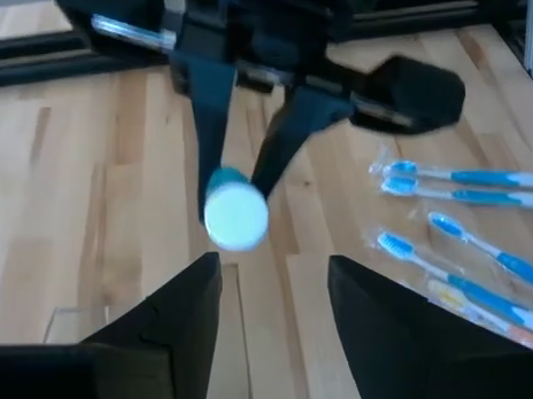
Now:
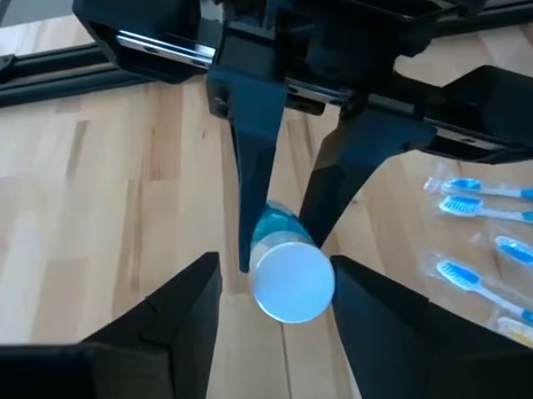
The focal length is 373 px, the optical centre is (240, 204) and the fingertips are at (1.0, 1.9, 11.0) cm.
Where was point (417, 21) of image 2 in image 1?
[339, 14]
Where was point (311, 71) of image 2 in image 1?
[256, 55]
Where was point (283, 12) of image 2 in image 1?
[232, 5]
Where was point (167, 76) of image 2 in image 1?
[134, 59]
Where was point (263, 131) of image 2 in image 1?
[217, 104]
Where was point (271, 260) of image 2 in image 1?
[221, 202]
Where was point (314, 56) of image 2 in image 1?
[258, 42]
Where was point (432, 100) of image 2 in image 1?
[357, 83]
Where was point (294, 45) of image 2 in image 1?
[243, 33]
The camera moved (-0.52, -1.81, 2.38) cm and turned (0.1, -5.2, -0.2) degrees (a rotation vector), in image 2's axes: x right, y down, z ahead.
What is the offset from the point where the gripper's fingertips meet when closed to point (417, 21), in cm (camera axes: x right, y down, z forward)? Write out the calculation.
Same point in image 1: (339, 14)
Lens distortion: small
Without the rotation = (339, 14) rotated by (-0.1, 5.2, 0.2) degrees = (377, 10)
Disparity in x = 377 − 417 = -40 px
Pixels from centre = 377 − 240 = 137 px
Depth = (focal length × move right − pixels from centre × move ahead) / disparity = (373 × (-0.52) − 137 × 2.38) / (-40) = (-193.96 − 326.06) / (-40) = -520.02 / (-40) = 13.0 cm
Right of the camera = (x − centre x) × depth / focal length = (417 − 240) × 13.0 / 373 = 6.2 cm
Down from the camera = (y − centre y) × depth / focal length = (21 − 204) × 13.0 / 373 = -6.4 cm
Offset = (right, down, depth) − fingertips = (6.2, -6.4, 13.0) − (1.0, 1.9, 11.0) = (5.2, -8.3, 2.0) cm
Between the fingers? no
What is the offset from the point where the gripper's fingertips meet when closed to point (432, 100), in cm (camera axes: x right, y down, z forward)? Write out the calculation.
Same point in image 1: (357, 83)
Lens distortion: small
Without the rotation = (357, 83) rotated by (-0.1, 5.2, 0.2) degrees = (396, 80)
Disparity in x = 396 − 432 = -36 px
Pixels from centre = 396 − 240 = 156 px
Depth = (focal length × move right − pixels from centre × move ahead) / disparity = (373 × (-0.52) − 156 × 2.38) / (-36) = (-193.96 − 371.28) / (-36) = -565.24 / (-36) = 15.7 cm
Right of the camera = (x − centre x) × depth / focal length = (432 − 240) × 15.7 / 373 = 8.1 cm
Down from the camera = (y − centre y) × depth / focal length = (100 − 204) × 15.7 / 373 = -4.4 cm
Offset = (right, down, depth) − fingertips = (8.1, -4.4, 15.7) − (1.0, 1.9, 11.0) = (7.1, -6.3, 4.7) cm
Between the fingers? no
